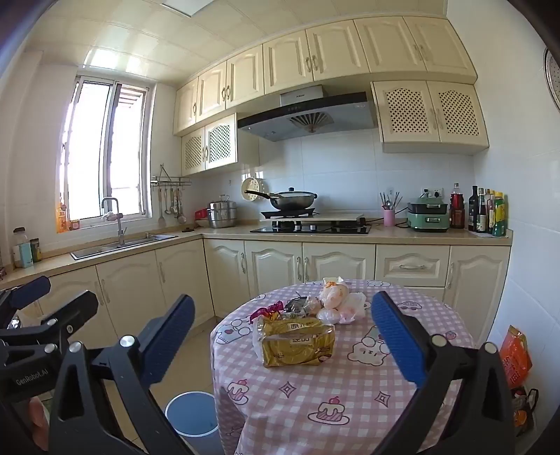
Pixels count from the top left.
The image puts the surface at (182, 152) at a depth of 1.96 m.
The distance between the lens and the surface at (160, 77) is 1.46 m.
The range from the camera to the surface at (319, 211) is 1.71 m.
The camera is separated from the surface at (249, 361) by 0.34 m.
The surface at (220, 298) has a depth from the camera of 1.61 m.
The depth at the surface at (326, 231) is 1.28 m.
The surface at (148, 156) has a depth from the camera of 1.64 m.
